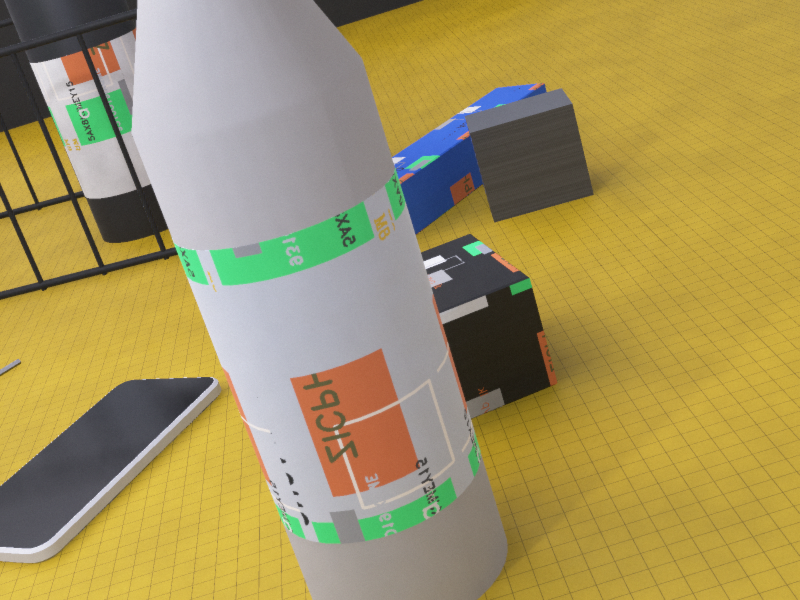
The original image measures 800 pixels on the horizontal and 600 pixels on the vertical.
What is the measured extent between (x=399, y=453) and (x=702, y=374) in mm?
181

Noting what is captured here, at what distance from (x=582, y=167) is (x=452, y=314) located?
26.2 cm

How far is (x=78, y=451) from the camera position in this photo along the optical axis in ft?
1.938

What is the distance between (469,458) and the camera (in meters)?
0.401

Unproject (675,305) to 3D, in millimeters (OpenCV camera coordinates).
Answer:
(135, 3, 567)

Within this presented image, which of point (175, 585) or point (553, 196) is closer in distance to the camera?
point (175, 585)

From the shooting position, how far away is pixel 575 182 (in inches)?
28.97

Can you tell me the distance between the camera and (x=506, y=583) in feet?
1.345

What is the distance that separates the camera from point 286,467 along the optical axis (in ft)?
1.258

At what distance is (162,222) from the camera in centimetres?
94.6

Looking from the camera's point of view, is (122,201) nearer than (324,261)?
No

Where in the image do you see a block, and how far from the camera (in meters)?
(529, 154), 0.728 meters

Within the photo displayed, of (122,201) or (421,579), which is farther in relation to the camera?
(122,201)

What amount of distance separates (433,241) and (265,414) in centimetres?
38.3

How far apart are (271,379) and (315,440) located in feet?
0.081

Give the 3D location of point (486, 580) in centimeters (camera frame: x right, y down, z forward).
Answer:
(3.0, 9.9, 40.9)

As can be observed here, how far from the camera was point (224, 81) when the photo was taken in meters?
0.331

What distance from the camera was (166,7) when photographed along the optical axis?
33.5 cm
